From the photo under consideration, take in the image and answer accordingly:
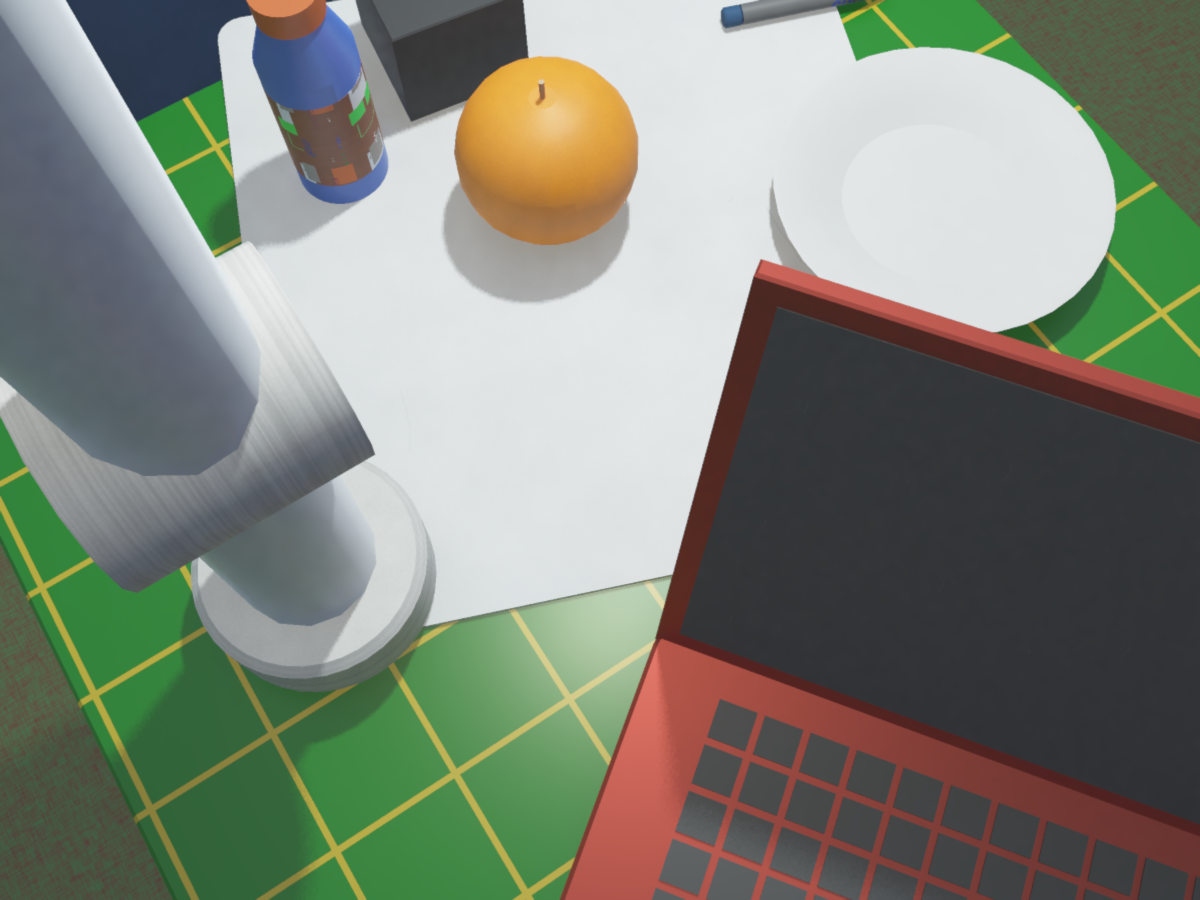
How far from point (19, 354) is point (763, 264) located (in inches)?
7.62

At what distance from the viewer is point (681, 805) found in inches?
18.44

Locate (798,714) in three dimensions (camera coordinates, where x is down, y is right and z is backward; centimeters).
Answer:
(10.6, 7.9, -48.1)

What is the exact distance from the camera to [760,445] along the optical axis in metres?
0.388

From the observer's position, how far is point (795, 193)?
1.856 feet

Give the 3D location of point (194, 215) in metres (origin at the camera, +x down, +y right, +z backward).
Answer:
(-0.114, -0.197, -0.586)

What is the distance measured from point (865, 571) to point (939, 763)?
0.355 ft

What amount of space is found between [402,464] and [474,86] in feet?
0.655

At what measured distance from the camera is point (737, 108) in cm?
60.3

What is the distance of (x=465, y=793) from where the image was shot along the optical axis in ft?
1.583

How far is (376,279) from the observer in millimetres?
568

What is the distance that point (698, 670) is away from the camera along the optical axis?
0.488 metres

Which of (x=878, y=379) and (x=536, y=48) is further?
(x=536, y=48)

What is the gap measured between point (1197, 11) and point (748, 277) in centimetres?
160.8

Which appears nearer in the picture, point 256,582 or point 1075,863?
point 256,582

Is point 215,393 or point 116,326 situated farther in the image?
point 215,393

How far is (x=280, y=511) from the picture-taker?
0.370 metres
